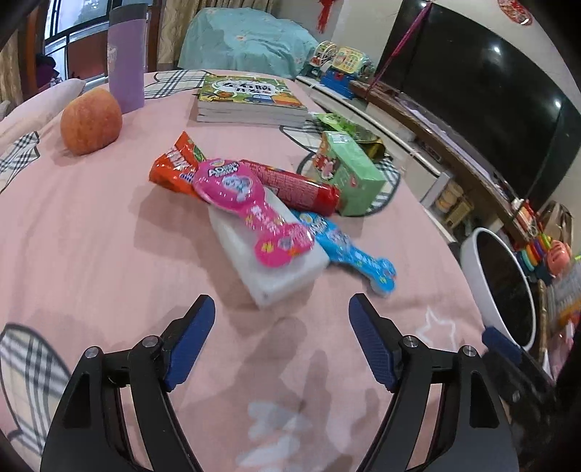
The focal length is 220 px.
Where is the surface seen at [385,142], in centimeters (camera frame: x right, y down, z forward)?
(54.7, -50.0, 99.5)

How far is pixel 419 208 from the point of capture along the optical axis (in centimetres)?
25.0

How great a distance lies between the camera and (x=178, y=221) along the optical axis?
0.17 meters

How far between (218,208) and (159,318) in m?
0.08

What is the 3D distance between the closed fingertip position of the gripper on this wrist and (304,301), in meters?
0.03

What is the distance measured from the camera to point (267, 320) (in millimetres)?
135

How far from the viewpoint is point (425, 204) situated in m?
0.96

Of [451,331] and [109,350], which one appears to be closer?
[109,350]

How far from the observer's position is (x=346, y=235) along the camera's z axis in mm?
178

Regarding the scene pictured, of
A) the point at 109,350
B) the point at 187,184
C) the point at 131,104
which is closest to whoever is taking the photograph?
the point at 109,350

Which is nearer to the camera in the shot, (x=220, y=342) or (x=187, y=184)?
(x=220, y=342)

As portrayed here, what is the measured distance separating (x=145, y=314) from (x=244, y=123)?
266 millimetres

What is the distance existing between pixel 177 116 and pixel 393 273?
331 millimetres

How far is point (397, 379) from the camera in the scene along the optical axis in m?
0.06

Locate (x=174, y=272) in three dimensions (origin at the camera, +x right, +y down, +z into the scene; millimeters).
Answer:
(-72, 23, 140)

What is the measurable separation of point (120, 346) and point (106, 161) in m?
0.20

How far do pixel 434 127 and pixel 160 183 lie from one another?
120.8cm

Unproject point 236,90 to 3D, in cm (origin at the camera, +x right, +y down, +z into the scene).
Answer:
(-6.8, -23.7, 29.7)

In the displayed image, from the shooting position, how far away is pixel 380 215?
0.733 feet

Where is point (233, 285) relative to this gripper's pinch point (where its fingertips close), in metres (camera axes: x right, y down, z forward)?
(-0.030, -0.004, 0.014)

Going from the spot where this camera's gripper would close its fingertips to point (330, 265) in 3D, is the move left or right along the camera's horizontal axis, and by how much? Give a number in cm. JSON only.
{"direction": "right", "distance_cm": 4.0}

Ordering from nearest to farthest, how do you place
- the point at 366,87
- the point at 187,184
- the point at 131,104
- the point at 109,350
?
the point at 109,350, the point at 187,184, the point at 131,104, the point at 366,87

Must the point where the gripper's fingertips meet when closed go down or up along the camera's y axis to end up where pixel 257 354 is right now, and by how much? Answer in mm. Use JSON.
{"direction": "down", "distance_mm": 34}

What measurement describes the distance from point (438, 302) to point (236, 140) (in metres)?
0.28

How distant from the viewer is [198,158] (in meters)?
0.16

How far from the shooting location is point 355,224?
206 millimetres
